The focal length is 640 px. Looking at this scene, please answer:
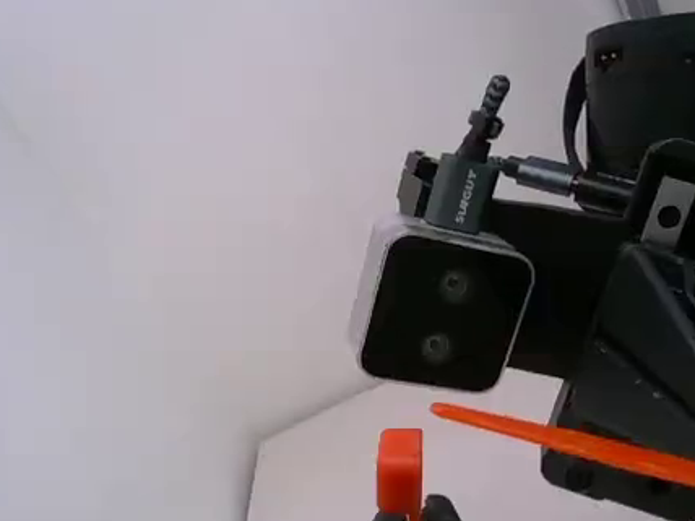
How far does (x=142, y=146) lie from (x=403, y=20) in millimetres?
383

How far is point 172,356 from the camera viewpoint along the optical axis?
0.969m

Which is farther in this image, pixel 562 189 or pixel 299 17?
pixel 299 17

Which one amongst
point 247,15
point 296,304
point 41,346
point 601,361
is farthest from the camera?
point 296,304

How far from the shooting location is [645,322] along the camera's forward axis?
14.1cm

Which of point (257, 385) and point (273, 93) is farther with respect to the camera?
point (257, 385)

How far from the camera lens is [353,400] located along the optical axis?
3.324 feet

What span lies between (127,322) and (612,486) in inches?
32.39

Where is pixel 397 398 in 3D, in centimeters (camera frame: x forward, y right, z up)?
(94.9, 7.5, -21.0)

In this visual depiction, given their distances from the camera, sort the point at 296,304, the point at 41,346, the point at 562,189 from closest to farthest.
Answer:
the point at 562,189, the point at 41,346, the point at 296,304

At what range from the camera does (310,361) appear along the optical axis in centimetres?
100.4

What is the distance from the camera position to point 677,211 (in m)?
0.164

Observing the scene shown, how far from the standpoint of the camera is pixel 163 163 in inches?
35.07

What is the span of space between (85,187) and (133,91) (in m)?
0.147

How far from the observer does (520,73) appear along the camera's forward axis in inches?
34.26

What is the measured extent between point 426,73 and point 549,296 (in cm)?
73.6

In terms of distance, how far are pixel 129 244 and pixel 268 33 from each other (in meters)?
0.348

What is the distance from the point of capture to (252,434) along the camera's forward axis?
104.1 cm

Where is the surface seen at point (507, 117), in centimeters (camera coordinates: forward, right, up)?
(88.9, 22.6, 20.1)

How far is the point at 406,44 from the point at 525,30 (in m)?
0.162

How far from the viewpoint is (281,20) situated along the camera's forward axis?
838 millimetres

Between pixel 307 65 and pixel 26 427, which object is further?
pixel 307 65

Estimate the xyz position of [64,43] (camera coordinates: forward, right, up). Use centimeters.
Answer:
(83.9, -34.8, 26.8)
